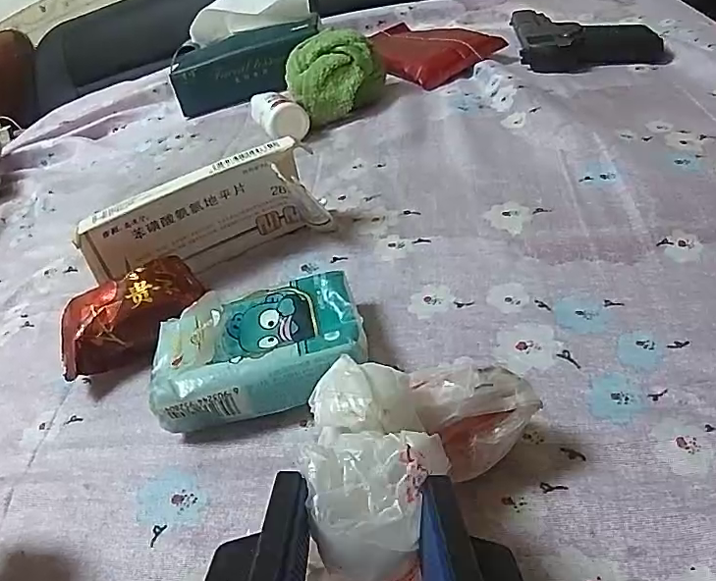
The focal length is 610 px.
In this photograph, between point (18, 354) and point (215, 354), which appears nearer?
point (215, 354)

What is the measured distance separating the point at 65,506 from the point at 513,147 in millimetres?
286

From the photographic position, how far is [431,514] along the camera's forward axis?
100mm

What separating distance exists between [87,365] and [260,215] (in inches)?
4.32

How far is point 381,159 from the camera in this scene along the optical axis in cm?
35.3

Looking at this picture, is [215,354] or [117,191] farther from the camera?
[117,191]

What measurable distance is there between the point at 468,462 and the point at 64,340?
18.4 centimetres

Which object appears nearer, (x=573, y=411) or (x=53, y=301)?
(x=573, y=411)

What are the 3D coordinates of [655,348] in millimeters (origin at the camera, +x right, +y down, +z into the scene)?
(101, 18, 186)

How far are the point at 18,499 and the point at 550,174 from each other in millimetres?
286

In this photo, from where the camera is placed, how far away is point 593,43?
41.8cm

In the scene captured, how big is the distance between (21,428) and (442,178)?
24.3 cm

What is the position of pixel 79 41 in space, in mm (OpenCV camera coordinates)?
(-869, -797, 1642)

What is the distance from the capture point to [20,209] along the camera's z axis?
0.472 meters

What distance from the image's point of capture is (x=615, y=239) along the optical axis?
0.240 m

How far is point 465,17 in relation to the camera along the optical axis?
0.580 meters

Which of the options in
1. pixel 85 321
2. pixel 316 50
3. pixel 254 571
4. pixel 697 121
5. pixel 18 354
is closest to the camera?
pixel 254 571

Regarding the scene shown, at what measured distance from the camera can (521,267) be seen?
0.240m

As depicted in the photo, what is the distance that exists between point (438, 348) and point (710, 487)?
0.105m

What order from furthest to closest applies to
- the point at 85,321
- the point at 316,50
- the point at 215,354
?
1. the point at 316,50
2. the point at 85,321
3. the point at 215,354

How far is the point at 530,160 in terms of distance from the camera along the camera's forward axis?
0.312 m

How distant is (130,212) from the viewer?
25.9 cm

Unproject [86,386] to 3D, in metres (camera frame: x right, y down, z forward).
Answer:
(-0.118, 0.040, 0.243)
